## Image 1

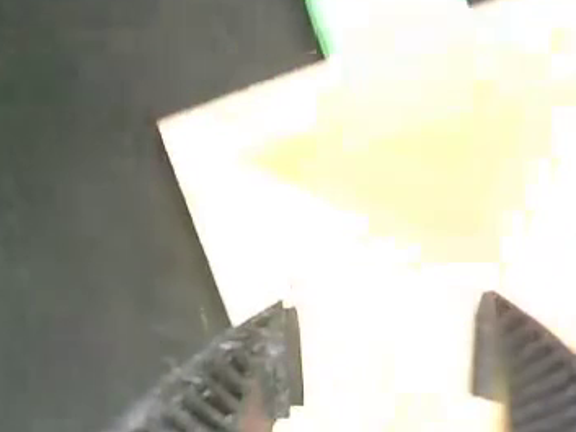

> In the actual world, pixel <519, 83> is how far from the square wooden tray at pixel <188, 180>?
8.6 centimetres
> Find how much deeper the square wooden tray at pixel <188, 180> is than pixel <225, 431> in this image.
8.1 centimetres
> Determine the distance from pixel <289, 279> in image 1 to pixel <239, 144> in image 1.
3.5 centimetres
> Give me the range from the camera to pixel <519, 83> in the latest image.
18.3 centimetres
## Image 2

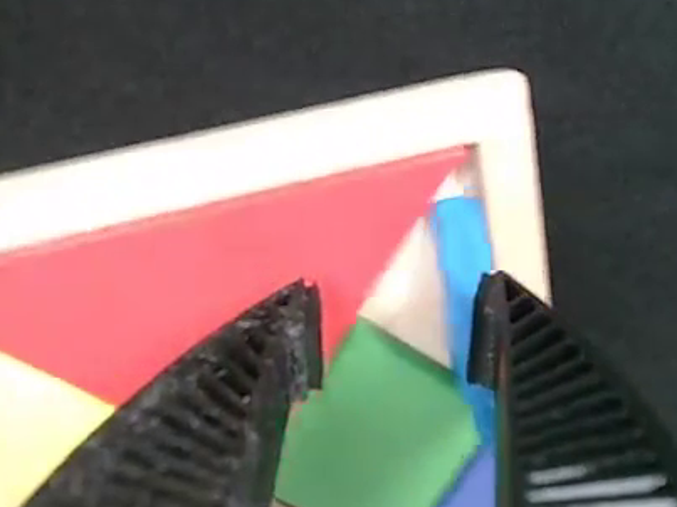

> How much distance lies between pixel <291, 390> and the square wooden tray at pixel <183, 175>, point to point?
3.9 centimetres
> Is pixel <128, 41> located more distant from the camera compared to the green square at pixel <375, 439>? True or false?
false
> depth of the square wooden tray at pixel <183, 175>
12.7 centimetres
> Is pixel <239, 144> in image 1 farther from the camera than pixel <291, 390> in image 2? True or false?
true
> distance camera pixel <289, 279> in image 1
18.5 centimetres
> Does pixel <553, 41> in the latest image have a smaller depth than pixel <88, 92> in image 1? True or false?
true
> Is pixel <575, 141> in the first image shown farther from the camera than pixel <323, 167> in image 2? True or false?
true
